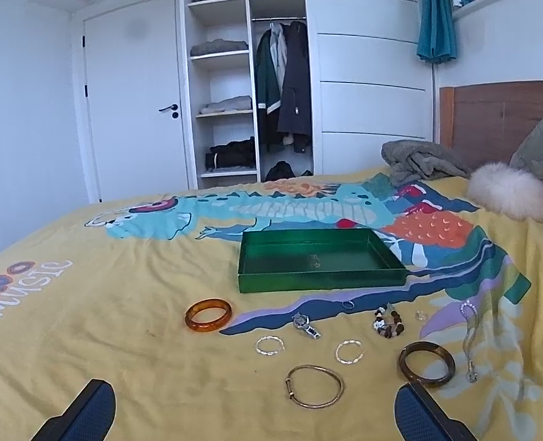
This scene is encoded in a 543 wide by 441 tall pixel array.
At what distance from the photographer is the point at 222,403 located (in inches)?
12.84

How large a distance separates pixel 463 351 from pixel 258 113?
177.5cm

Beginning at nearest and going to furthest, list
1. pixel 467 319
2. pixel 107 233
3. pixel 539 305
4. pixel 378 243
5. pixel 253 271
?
pixel 539 305, pixel 467 319, pixel 253 271, pixel 378 243, pixel 107 233

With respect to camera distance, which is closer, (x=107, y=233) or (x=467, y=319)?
(x=467, y=319)

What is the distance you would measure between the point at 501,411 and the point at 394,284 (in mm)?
314

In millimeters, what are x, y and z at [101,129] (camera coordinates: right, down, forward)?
(-1387, -816, 2434)

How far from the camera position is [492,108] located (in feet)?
3.55

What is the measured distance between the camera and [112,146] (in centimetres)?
247.6

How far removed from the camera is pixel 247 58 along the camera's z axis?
1.94 metres

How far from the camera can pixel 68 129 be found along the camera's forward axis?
7.560ft

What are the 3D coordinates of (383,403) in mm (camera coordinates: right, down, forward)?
(128, 196, 310)

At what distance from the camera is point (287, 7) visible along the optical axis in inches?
70.57

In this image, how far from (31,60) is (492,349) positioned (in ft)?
9.36

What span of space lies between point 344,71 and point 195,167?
1040 millimetres

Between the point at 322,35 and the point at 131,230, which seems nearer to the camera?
the point at 131,230

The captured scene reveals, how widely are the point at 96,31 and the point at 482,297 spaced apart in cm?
303.8

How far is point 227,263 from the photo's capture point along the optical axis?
0.67m

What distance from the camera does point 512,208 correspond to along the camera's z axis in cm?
60.6

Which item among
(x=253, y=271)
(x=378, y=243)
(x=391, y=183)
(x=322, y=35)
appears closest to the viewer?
(x=253, y=271)

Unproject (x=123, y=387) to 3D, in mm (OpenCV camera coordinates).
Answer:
(-185, 201, 340)

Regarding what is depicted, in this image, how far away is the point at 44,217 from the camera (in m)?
2.01

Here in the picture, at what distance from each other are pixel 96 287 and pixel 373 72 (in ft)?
5.84
